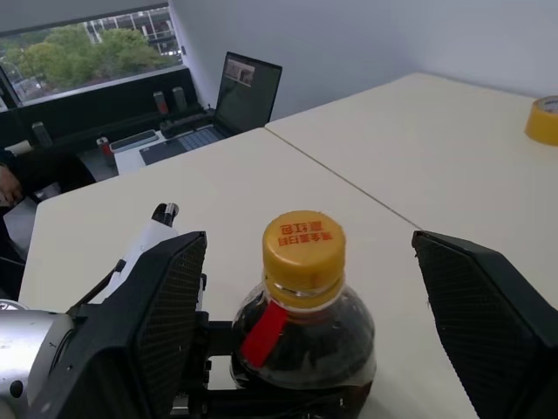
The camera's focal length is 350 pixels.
Q1. Could you estimate how far the yellow-orange cap is from the camera? Answer in a sentence. Answer "none" if you can't see it.
A1. The depth of the yellow-orange cap is 10.3 centimeters.

Q2. Where in the image do you see the laptop, and how far from the camera (in cm)? Answer "none" if you can't see it.
A2. (244, 92), 91.2 centimeters

Q3. Looking at this photo, what's the depth of point (448, 285)? Answer in a sentence.
A3. The distance between the lens and point (448, 285) is 8.4 centimeters.

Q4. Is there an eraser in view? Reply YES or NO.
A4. NO

